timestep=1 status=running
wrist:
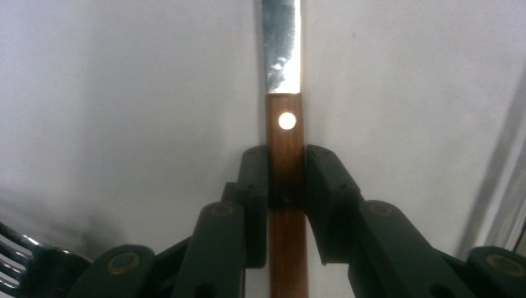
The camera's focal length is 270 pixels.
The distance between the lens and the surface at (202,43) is 98 mm.
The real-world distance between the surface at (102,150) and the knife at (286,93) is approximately 73 mm.
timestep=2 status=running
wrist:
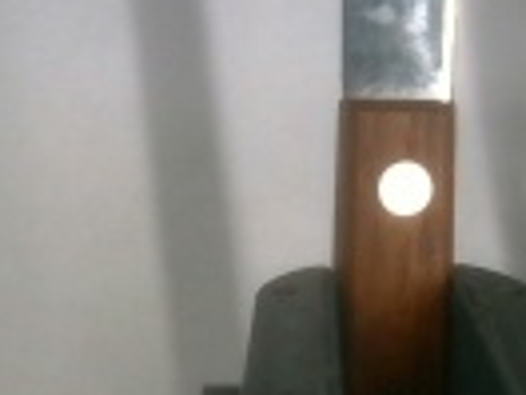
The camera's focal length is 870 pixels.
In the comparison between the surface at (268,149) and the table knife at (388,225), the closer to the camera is the table knife at (388,225).
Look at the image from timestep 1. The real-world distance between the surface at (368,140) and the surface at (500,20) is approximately 68 mm.
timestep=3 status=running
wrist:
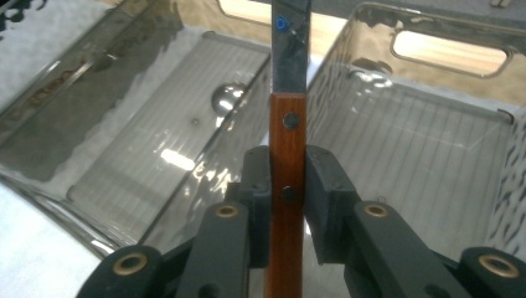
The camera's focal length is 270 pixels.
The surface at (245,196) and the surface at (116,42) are 257 mm apart.
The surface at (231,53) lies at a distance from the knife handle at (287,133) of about 270 mm.
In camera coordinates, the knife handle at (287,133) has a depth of 86 mm.
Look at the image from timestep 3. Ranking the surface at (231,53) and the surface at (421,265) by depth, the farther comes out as the surface at (231,53).
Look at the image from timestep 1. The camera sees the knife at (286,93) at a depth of 85 mm.
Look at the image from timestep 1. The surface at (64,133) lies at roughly 101 mm from the camera.
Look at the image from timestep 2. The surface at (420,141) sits 85 mm from the camera.
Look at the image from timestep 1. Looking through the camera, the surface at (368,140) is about 110 mm away.
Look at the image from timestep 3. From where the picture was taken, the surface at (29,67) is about 356 mm away.
